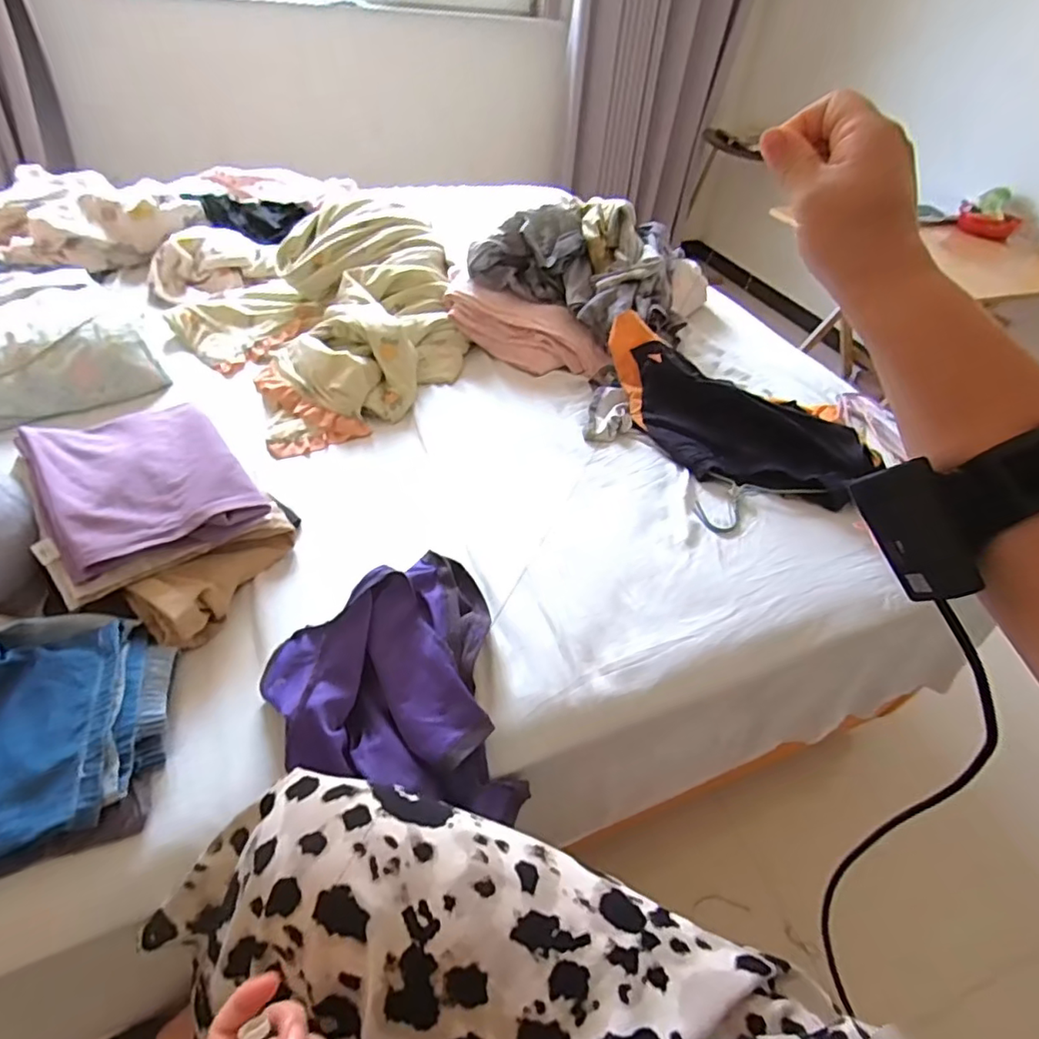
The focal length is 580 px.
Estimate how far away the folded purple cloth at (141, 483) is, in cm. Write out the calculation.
Endpoints: (43, 525), (234, 454)
Real size ≈ 23.9 cm
Size in the image = √((234 - 43)² + (525 - 454)²) = 204 px
Distance from the camera = focal length × real size / size in the image = 580 × 23.9 / 204 = 68.0 cm
